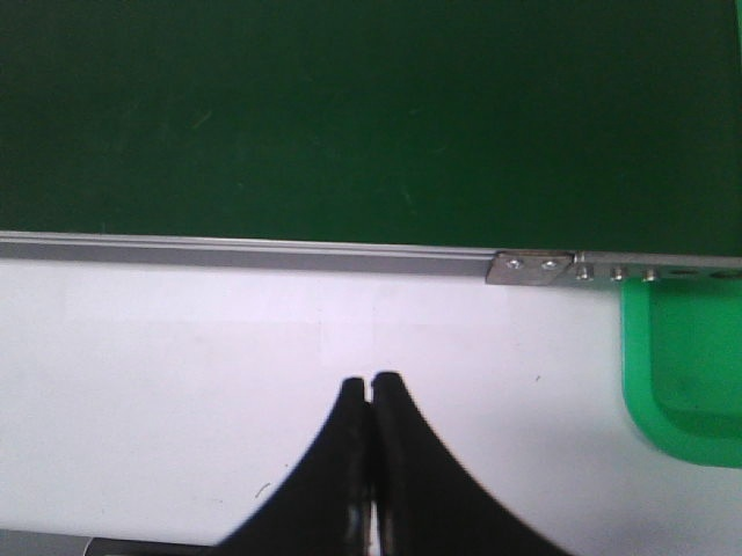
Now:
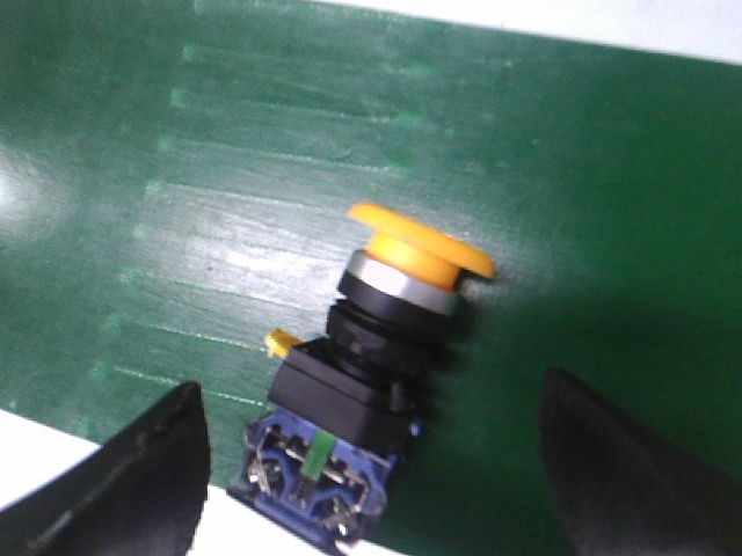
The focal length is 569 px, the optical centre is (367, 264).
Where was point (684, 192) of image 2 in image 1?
[266, 27]
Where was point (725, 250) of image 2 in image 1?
[287, 50]
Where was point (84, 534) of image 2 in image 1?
on the gripper
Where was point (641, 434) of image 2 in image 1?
on the gripper
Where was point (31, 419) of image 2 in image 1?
out of view
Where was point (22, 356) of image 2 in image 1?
out of view
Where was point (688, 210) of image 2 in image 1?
[268, 35]
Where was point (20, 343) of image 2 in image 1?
out of view
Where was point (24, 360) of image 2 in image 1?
out of view
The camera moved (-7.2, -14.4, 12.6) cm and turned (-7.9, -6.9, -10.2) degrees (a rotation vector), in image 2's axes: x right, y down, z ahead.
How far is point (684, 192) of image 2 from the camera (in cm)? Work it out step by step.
In image 1: (266, 27)
Lens distortion: small
Corrected for the turn = (266, 27) rotated by (7.9, 6.9, 10.2) degrees = (384, -77)
Shift in x = 384 - 684 = -300 px
Pixels from centre = 384 - 367 = 17 px
Depth = (focal length * move right - pixels from centre * move ahead) / shift = (569 * (-7.2) - 17 * 12.6) / (-300) = (-4096.8 - 214.2) / (-300) = -4311 / (-300) = 14.4 cm
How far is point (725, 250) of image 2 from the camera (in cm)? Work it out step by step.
In image 1: (287, 50)
Lens distortion: small
Corrected for the turn = (287, 50) rotated by (7.9, 6.9, 10.2) degrees = (401, -49)
Shift in x = 401 - 725 = -324 px
Pixels from centre = 401 - 367 = 34 px
Depth = (focal length * move right - pixels from centre * move ahead) / shift = (569 * (-7.2) - 34 * 12.6) / (-324) = (-4096.8 - 428.4) / (-324) = -4525.2 / (-324) = 14.0 cm
